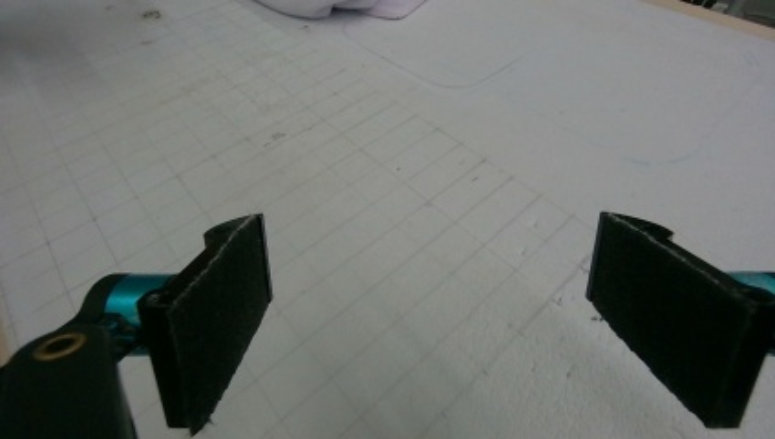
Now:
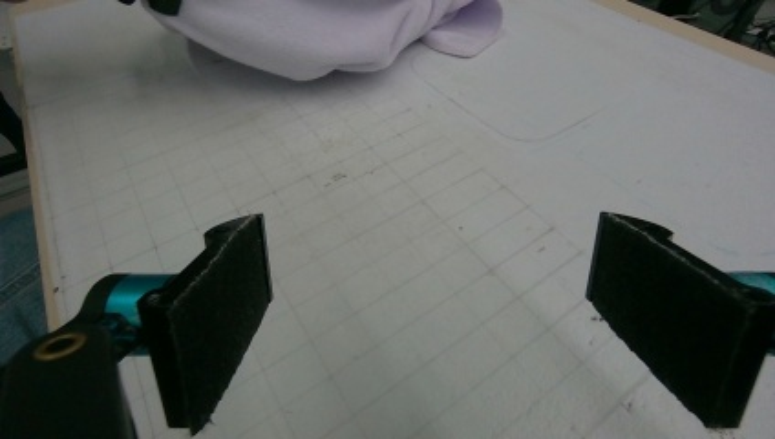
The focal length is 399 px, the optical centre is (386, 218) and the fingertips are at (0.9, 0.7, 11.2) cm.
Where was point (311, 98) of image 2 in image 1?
[246, 68]
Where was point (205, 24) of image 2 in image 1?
out of view
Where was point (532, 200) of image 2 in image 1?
[464, 136]
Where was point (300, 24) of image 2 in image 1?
out of view
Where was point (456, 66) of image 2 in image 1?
[386, 28]
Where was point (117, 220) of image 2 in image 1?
[52, 198]
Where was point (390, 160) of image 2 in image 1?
[327, 116]
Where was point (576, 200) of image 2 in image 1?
[505, 132]
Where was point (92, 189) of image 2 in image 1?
[21, 173]
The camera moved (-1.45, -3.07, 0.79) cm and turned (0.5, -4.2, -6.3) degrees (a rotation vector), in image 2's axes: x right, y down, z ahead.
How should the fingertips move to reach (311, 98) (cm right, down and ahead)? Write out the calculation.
Same point in image 1: (246, 68)
Lens distortion: small
Corrected for the turn = (246, 68) rotated by (-0.5, 4.2, 6.3) degrees = (295, 63)
Shift in y = 63 - 98 = -35 px
Pixels from centre = 63 - 218 = -155 px
Depth = (focal length · move down - pixels from centre · move ahead) / shift = (399 · (-3.07) - (-155) · 0.79) / (-35) = (-1224.93 - (-122.45)) / (-35) = -1102.48 / (-35) = 31.5 cm
Right of the camera ≈ -6.0 cm
Down from the camera ≈ -9.6 cm
Offset = (right, down, depth) - fingertips = (-6.0, -9.6, 31.5) - (0.9, 0.7, 11.2) = (-6.9, -10.3, 20.3) cm
Between the fingers? no
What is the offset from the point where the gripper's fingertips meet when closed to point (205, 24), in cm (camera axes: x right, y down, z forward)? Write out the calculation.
Same point in image 1: out of view, so can't triangulate
Depth by eye ≈ 25.8 cm
Right of the camera ≈ -11.8 cm
Down from the camera ≈ -12.7 cm
Offset = (right, down, depth) - fingertips = (-11.8, -12.7, 25.8) - (0.9, 0.7, 11.2) = (-12.7, -13.4, 14.6) cm
Between the fingers? no
